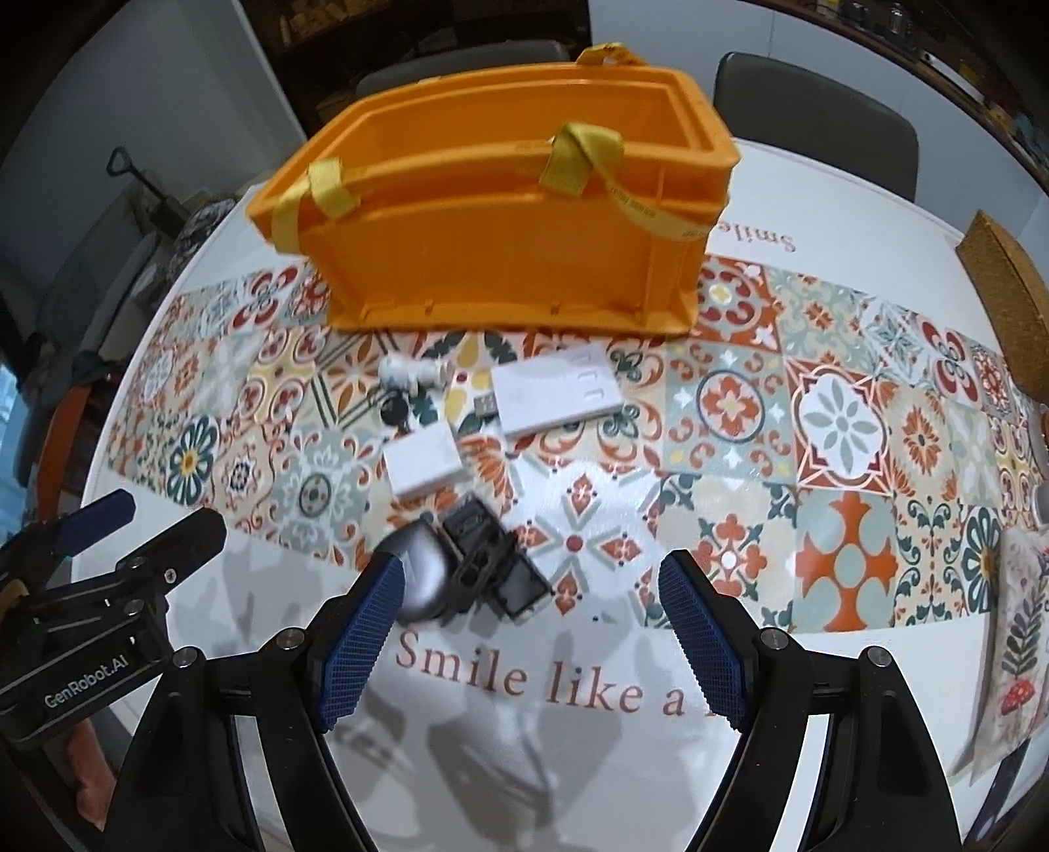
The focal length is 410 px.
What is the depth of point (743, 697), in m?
0.061
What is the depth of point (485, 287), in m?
0.261
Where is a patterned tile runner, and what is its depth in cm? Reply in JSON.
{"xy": [838, 420], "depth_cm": 22.8}
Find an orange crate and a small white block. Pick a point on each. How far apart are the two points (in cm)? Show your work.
Orange crate: at (511, 262), depth ~ 23.2 cm
Small white block: at (423, 463), depth ~ 23.2 cm
Offset in the image plane ~ 13.4 cm
Depth offset = 23.2 - 23.2 = 0.0 cm
Straight-line distance = sqrt(offset in the image plane**2 + depth offset**2) = sqrt(13.4**2 + 0.0**2) = 13.4 cm
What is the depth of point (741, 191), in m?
0.328
